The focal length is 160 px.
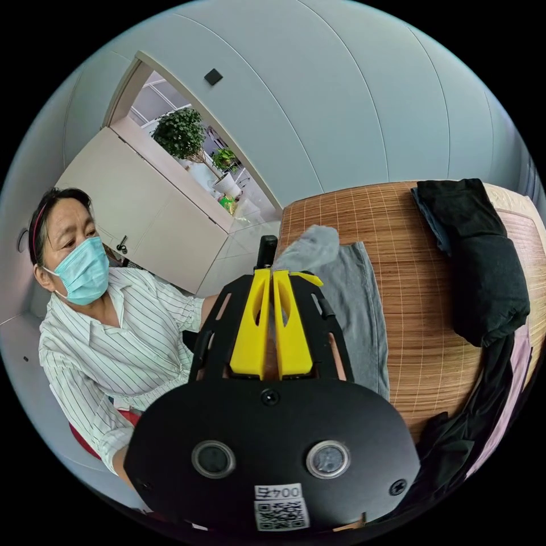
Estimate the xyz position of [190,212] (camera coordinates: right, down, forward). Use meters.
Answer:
(-1.062, -0.845, 1.833)

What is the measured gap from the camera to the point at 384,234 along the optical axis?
1.480 feet

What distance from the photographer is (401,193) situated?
45.9 cm

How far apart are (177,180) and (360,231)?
2171 mm

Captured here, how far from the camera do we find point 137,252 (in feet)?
4.376

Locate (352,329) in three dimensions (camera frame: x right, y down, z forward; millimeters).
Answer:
(218, 138, 380)

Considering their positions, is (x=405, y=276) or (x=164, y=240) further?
(x=164, y=240)

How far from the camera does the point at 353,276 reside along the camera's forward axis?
1.471 ft

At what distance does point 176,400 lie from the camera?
41 millimetres

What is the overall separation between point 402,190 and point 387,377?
26.55 inches

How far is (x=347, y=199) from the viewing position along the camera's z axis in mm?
583

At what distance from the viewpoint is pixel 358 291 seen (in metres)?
0.419

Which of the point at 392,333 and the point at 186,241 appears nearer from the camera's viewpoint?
the point at 392,333

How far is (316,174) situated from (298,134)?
0.392 metres

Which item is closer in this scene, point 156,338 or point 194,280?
point 156,338

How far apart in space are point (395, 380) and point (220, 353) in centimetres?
45.1

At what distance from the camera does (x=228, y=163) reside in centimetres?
276.5

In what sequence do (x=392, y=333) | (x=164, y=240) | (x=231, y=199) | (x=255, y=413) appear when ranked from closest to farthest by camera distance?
(x=255, y=413), (x=392, y=333), (x=164, y=240), (x=231, y=199)

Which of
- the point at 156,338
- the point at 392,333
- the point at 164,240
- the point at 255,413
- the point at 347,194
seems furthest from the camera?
the point at 164,240

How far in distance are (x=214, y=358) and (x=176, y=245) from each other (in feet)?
6.757

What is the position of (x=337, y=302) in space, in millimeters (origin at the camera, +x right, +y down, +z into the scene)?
(193, 75, 438)

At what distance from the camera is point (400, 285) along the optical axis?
0.369 m

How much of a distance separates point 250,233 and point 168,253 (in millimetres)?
1108
